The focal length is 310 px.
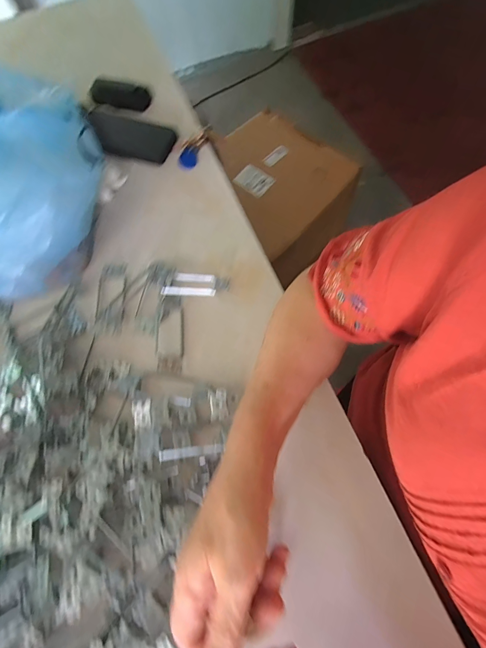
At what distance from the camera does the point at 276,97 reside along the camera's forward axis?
1.519 metres

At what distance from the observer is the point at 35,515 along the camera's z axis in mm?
308

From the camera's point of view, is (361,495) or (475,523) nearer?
(475,523)

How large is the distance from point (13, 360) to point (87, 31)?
2.583 ft

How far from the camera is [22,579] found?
0.925ft

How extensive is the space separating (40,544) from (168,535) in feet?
0.406

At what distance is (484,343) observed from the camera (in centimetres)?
18.3

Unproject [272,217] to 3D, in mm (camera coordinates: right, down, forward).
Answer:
(98, -359, 1037)

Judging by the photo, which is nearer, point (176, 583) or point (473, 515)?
point (473, 515)

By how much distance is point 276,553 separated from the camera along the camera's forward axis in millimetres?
247

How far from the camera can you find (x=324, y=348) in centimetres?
32.8

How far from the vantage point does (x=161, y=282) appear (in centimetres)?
41.0

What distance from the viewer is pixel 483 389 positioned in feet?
0.620

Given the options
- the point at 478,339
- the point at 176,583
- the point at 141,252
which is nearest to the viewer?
the point at 478,339

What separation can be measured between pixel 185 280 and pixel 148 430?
0.201m

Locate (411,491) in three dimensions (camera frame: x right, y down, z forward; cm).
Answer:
(13.4, 13.4, 24.6)

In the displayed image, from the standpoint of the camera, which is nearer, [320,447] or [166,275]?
[320,447]

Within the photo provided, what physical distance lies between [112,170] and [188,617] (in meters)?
0.543

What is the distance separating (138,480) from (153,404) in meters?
0.078

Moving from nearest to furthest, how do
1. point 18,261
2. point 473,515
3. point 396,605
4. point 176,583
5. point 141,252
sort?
point 473,515
point 176,583
point 396,605
point 18,261
point 141,252

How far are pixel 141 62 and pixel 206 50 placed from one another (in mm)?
1368

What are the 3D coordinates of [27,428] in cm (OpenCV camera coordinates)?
(-24.3, 11.8, 34.8)

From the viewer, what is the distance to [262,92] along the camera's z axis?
1500 mm
